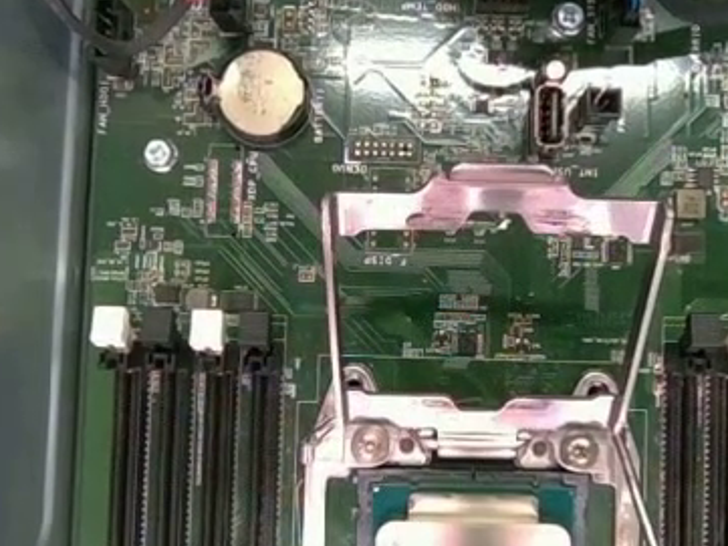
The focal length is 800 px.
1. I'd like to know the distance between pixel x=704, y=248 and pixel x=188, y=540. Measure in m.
0.135m
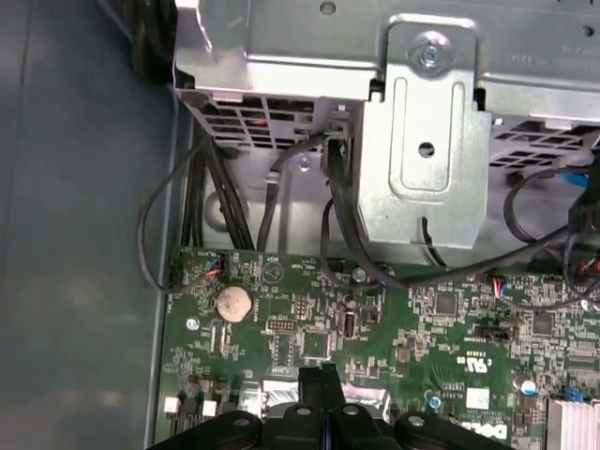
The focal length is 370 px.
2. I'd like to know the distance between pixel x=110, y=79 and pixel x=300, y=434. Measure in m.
0.138m
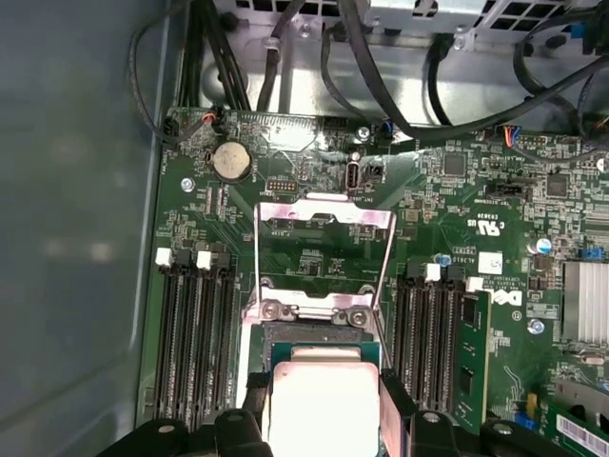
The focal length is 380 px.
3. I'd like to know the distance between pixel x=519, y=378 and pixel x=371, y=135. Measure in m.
0.154m
